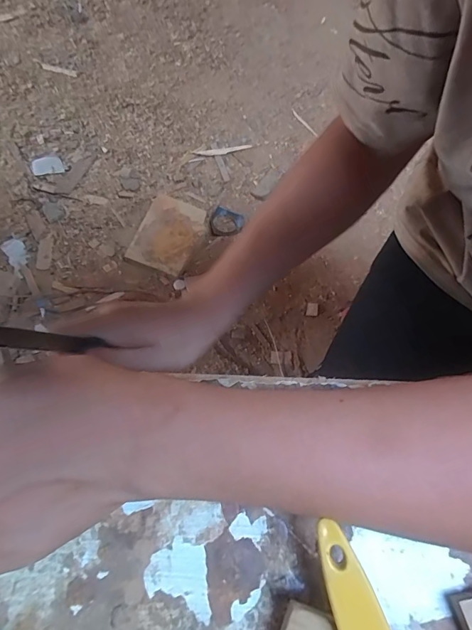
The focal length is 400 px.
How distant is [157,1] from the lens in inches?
61.25

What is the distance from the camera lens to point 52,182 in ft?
3.94

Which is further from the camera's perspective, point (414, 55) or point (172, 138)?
point (172, 138)

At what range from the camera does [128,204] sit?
1.17 metres

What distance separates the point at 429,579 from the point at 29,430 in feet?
0.67

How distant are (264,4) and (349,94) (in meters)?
1.64

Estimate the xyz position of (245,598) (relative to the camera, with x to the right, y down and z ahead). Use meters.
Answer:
(0.005, 0.139, 0.198)

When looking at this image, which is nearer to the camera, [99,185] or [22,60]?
[99,185]

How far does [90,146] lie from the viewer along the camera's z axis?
126.4 centimetres

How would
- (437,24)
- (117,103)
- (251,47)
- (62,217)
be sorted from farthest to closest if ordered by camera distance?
(251,47), (117,103), (62,217), (437,24)

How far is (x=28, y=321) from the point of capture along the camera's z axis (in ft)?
3.45

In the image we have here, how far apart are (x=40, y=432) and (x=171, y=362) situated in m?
0.16

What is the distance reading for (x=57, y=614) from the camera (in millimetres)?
198

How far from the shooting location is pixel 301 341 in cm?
107.3

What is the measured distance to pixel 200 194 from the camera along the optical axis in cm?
119.5

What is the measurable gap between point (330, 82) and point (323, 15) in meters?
0.40

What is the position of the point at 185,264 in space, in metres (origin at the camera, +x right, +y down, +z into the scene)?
(-0.135, -0.135, 1.092)

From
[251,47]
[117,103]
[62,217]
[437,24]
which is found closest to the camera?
[437,24]

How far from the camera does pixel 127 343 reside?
0.31 m

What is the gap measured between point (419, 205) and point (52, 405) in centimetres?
40.6

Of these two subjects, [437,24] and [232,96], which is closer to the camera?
[437,24]

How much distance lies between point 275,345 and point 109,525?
87.5 cm

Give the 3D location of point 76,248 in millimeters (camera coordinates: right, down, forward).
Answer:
(-447, -186, 1131)
